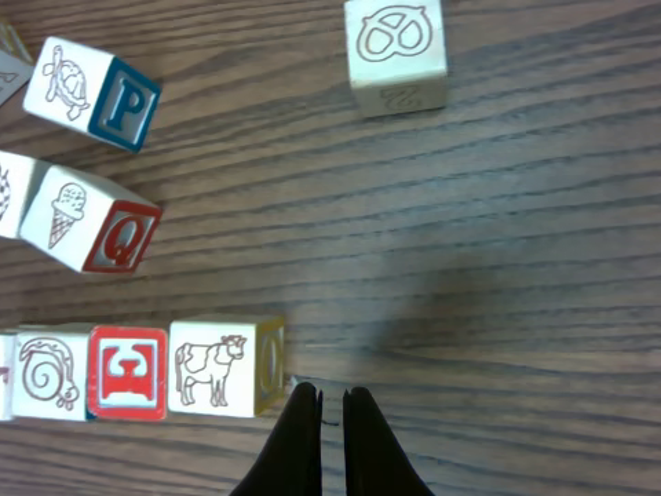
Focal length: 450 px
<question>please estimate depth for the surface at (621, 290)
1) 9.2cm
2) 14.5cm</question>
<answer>2) 14.5cm</answer>
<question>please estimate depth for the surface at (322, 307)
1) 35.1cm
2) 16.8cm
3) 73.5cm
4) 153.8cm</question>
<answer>2) 16.8cm</answer>
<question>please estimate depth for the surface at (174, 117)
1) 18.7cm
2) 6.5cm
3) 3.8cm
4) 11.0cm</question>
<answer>1) 18.7cm</answer>
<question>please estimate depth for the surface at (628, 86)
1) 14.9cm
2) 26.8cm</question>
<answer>1) 14.9cm</answer>
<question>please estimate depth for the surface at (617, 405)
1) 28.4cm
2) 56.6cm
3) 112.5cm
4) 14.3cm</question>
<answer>4) 14.3cm</answer>
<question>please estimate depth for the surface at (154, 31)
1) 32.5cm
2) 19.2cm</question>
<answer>2) 19.2cm</answer>
